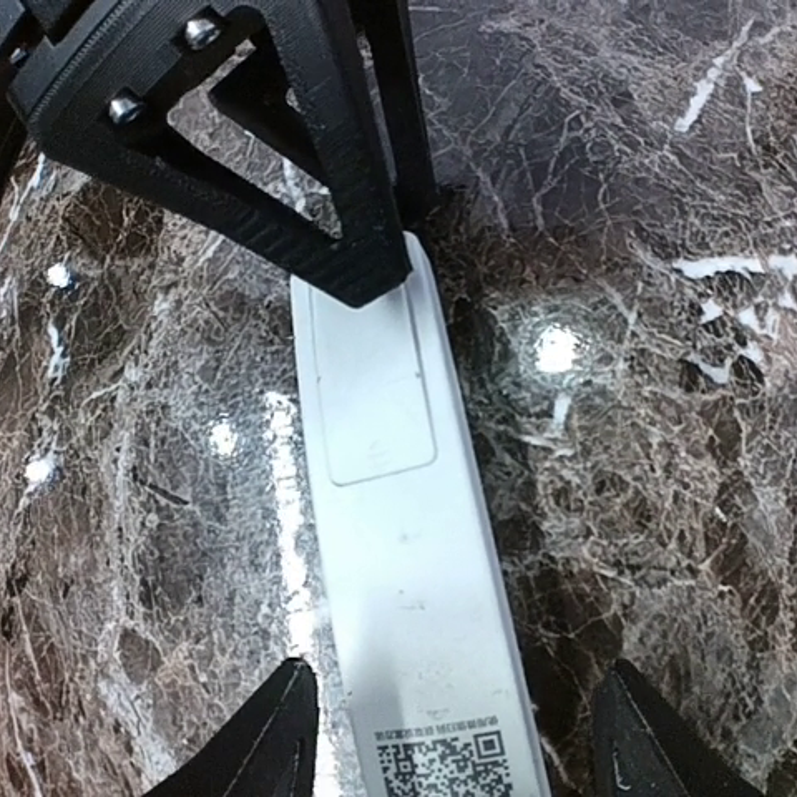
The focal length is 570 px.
The distance from the fingertips to the QR label at (465,764) is 18 millimeters.
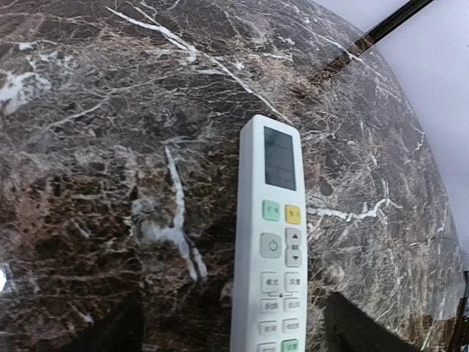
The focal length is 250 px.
The distance from the fingertips to the white remote control at (271,260) is 33 millimeters.
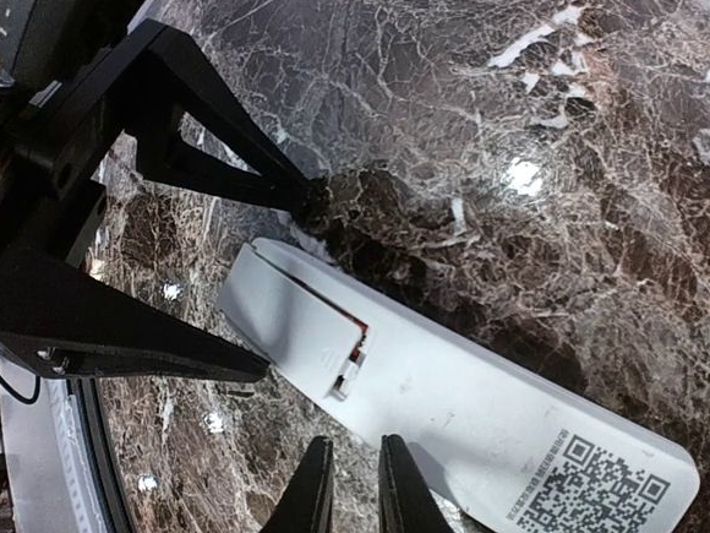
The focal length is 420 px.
The distance from the fingertips to the slim white plastic remote control at (530,458) is 41 millimeters.
